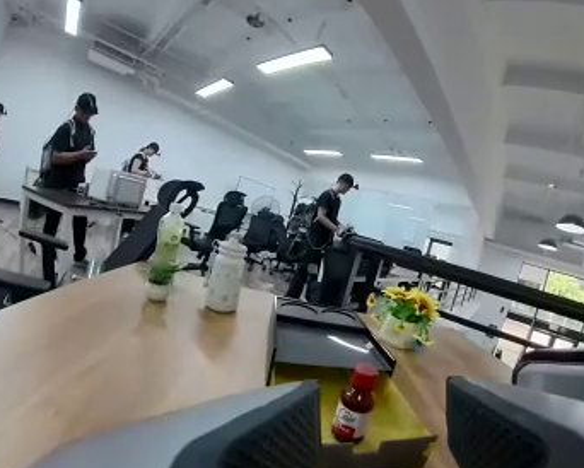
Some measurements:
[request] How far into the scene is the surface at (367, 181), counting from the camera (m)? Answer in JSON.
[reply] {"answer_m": 5.722}
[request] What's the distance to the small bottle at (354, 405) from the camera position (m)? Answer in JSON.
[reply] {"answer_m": 0.261}
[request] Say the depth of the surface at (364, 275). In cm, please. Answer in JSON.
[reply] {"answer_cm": 143.6}
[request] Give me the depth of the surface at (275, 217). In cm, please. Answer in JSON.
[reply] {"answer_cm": 461.1}
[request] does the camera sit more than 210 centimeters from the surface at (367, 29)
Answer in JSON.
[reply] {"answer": true}
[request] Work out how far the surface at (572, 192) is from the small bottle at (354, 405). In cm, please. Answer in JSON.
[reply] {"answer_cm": 628.6}
